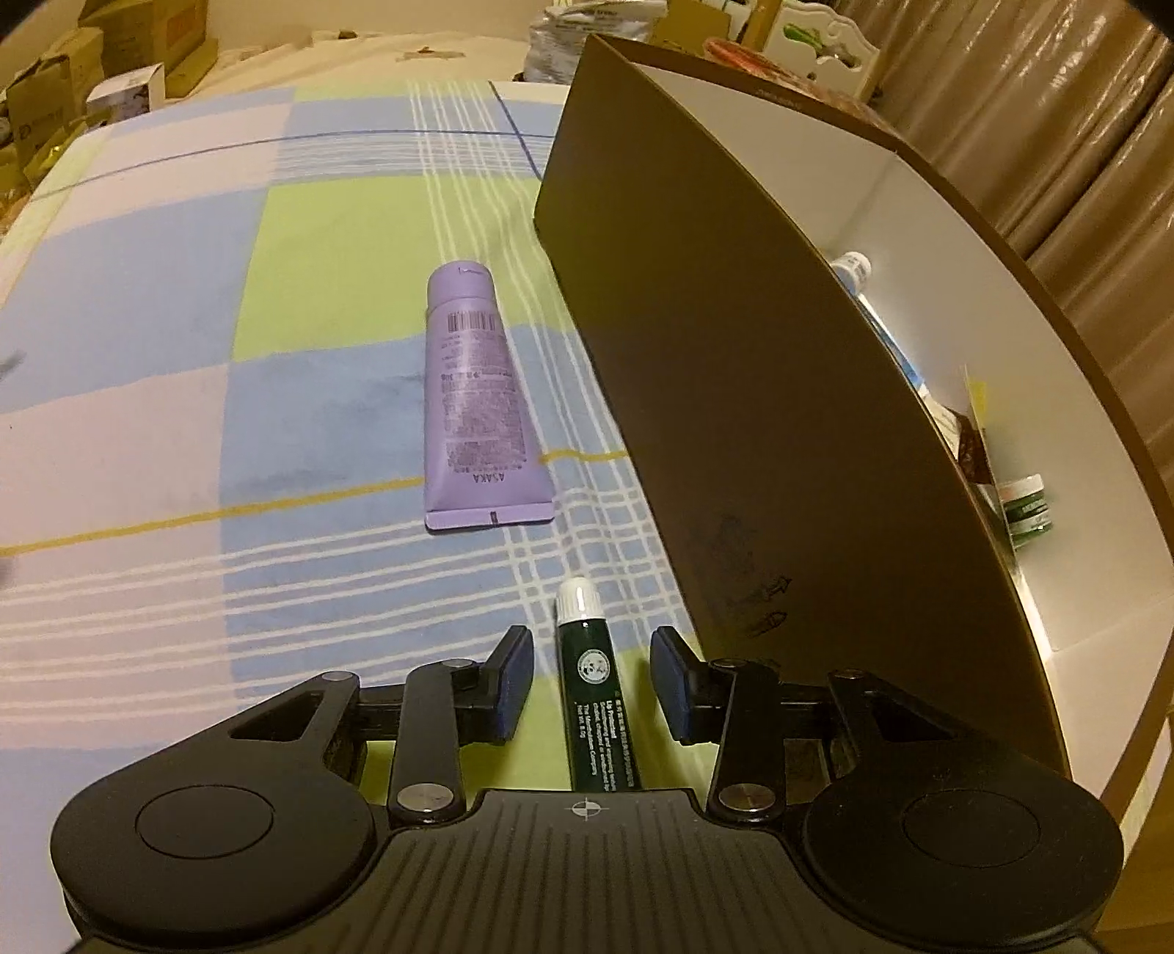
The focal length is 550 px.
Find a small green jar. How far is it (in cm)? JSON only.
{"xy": [1028, 507], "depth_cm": 23.1}
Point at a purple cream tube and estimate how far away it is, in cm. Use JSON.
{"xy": [478, 412], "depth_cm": 18.5}
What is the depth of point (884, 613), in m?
0.109
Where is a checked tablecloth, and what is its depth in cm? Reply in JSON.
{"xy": [184, 368], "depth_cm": 17.6}
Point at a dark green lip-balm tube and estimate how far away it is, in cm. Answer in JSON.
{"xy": [596, 698], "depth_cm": 15.6}
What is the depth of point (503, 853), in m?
0.048
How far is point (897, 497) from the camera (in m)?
0.102
